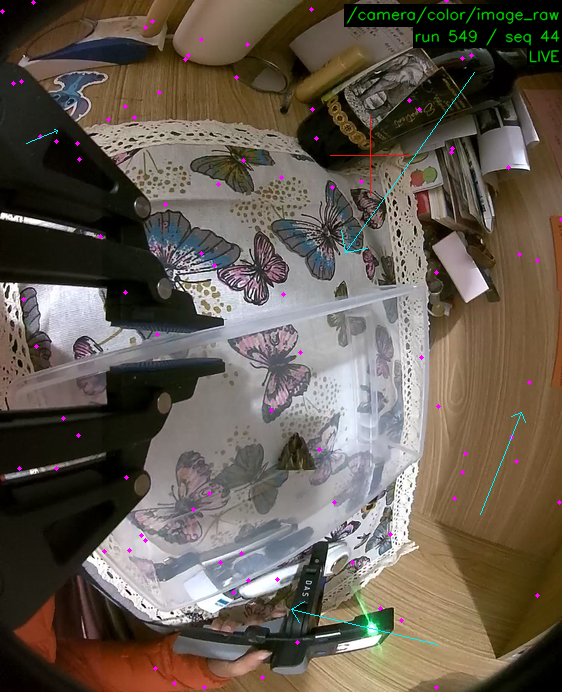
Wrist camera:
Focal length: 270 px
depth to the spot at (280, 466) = 8.4 inches.
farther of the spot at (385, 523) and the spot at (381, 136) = The spot at (385, 523).
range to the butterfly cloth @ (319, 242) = 8.4 inches.
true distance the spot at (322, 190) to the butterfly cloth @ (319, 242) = 2.0 inches.
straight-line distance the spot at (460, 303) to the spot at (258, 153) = 11.9 inches.
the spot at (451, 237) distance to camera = 8.7 inches.
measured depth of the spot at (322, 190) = 8.1 inches.
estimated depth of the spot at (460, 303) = 11.6 inches.
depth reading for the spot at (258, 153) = 7.0 inches.
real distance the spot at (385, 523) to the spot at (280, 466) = 11.3 inches.
